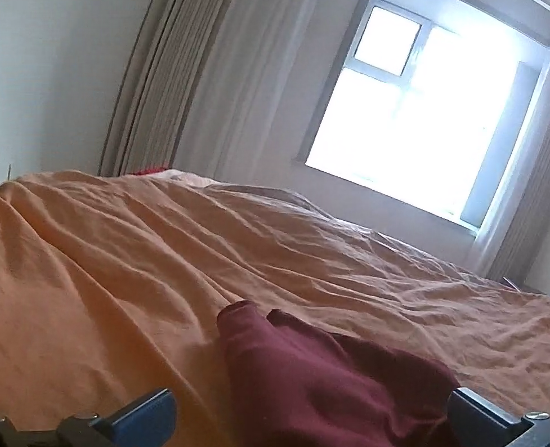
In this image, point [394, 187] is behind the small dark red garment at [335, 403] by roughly 313 centimetres.
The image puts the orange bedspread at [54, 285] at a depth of 38 centimetres.
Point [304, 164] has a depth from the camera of 292 centimetres.
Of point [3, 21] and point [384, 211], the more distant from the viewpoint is point [384, 211].
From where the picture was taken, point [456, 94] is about 330 centimetres away.
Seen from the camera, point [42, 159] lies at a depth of 221 centimetres.
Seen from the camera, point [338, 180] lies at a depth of 288 centimetres.
